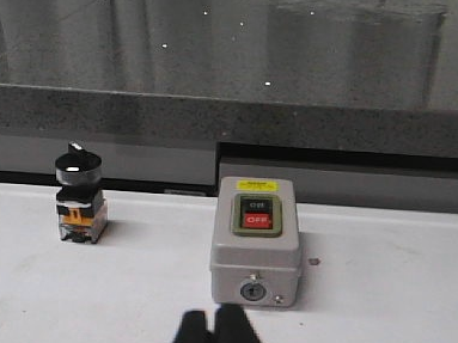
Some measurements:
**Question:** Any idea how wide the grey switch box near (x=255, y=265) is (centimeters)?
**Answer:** That'd be about 5.5 cm.

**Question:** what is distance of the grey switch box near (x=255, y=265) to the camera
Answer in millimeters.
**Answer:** It's roughly 379 mm from the lens.

